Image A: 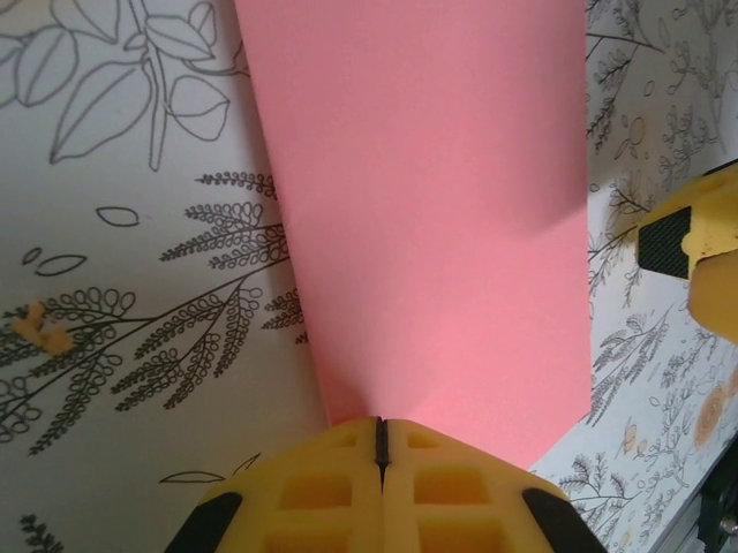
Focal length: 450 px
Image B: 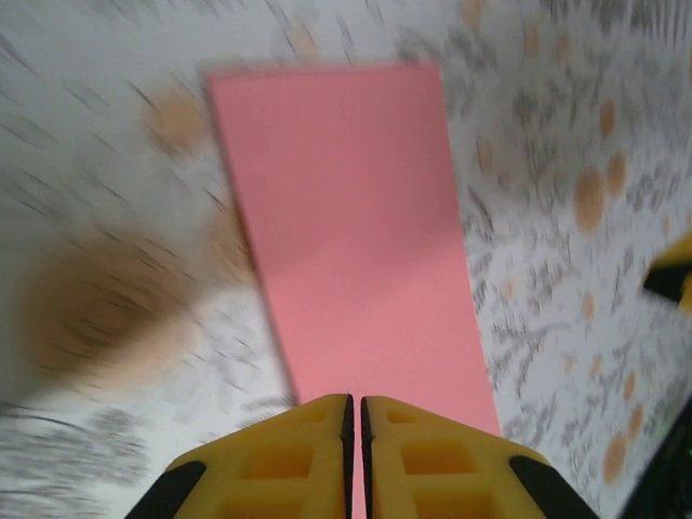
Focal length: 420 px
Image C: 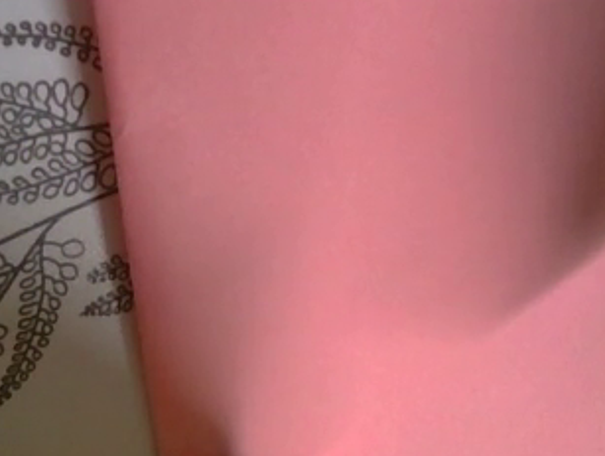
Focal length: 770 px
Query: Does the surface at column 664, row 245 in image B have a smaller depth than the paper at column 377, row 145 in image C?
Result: No.
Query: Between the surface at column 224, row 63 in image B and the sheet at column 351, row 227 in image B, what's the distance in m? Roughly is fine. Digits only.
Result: 0.07
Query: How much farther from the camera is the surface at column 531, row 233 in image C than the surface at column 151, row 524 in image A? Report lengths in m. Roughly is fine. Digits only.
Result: 0.04
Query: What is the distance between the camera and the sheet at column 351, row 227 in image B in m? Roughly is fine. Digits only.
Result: 0.15
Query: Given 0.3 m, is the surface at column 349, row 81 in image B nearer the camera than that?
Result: Yes.
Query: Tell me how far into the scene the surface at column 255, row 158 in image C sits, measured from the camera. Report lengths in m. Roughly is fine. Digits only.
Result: 0.08
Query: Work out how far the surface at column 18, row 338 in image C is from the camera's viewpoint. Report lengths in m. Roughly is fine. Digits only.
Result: 0.07
